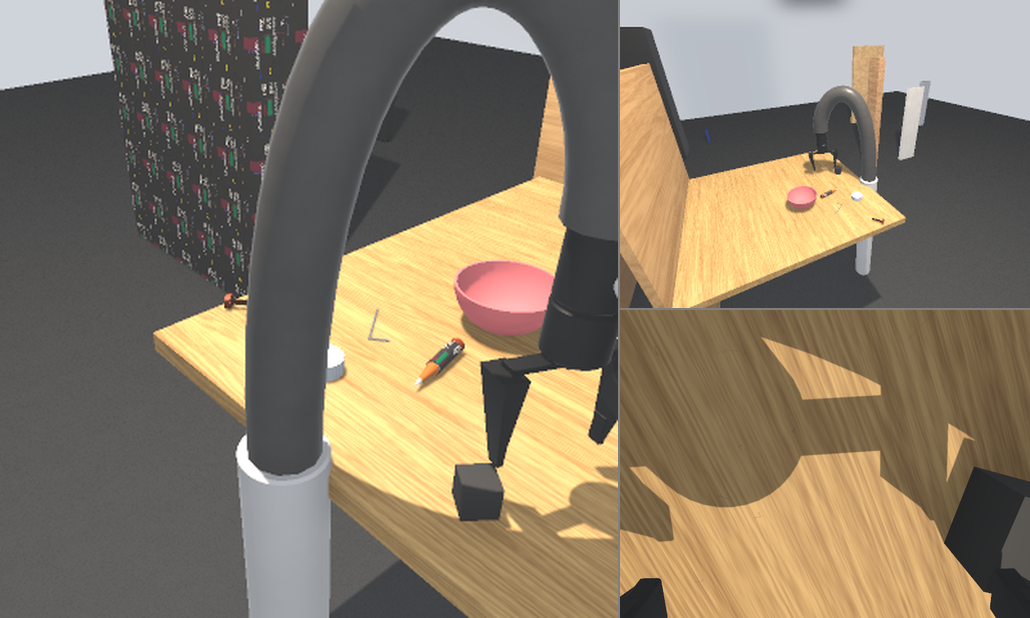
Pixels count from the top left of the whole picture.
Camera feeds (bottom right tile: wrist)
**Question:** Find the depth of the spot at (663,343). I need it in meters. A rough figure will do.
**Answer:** 0.13m

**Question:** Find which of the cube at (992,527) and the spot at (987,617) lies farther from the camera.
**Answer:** the spot at (987,617)

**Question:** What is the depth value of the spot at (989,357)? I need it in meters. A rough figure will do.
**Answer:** 0.14m

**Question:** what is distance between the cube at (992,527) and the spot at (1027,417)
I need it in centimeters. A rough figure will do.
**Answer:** 5cm

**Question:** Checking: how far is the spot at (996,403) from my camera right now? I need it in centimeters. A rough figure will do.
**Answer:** 14cm

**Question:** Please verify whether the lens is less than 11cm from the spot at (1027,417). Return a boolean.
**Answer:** false

